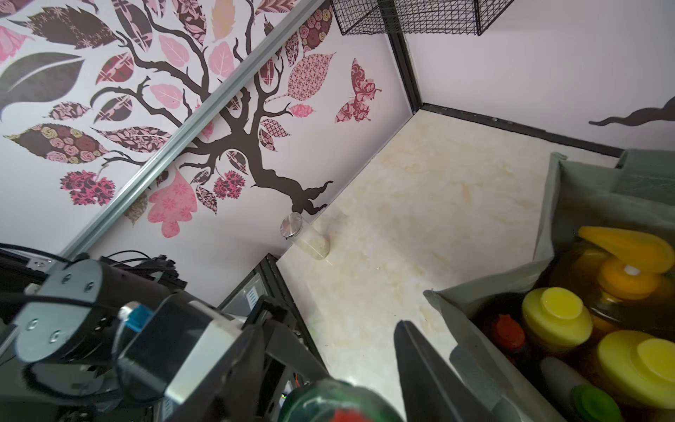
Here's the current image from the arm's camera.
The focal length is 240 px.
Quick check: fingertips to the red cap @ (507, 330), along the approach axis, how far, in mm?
Roughly 117mm
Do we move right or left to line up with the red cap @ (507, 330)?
Right
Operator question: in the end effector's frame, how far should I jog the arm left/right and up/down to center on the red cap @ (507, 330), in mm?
Right 199mm and down 150mm
